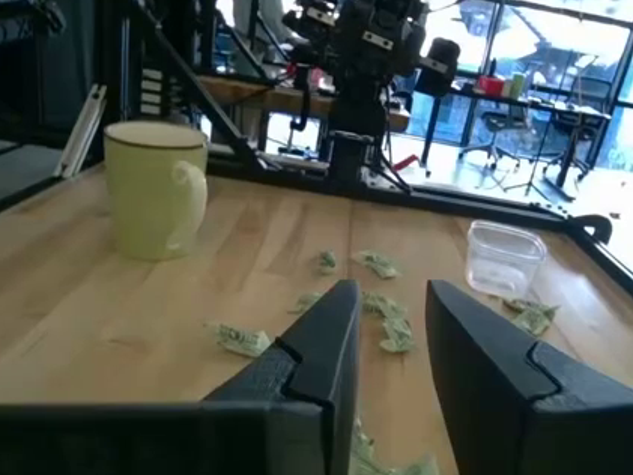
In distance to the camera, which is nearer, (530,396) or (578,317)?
(530,396)

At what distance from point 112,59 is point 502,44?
4011 millimetres

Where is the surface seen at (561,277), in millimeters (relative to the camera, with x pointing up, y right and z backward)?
(-50, 307, -590)

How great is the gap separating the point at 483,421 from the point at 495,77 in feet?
13.667

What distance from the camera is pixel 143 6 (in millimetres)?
692

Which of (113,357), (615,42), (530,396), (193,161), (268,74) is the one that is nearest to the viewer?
(530,396)

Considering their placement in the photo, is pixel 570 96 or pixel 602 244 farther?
pixel 570 96

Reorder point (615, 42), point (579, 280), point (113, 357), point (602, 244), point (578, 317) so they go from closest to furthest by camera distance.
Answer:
point (113, 357) < point (578, 317) < point (579, 280) < point (602, 244) < point (615, 42)

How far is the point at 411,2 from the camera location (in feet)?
1.764

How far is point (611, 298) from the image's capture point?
21.82 inches

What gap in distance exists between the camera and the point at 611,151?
404.7 centimetres

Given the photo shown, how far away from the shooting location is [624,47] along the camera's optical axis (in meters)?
3.812

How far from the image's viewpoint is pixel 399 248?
0.604 metres

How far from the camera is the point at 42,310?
1.289ft

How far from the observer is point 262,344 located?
1.241ft

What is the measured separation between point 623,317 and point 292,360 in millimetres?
564

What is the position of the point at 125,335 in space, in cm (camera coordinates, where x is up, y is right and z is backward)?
(-7.3, -14.0, -37.8)

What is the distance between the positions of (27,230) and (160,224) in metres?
0.147

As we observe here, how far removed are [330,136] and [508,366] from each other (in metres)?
0.689

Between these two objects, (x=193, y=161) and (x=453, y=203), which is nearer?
(x=193, y=161)

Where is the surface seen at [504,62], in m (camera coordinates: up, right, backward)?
(1.495, 1.606, -4.011)

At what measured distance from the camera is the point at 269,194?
0.721 metres
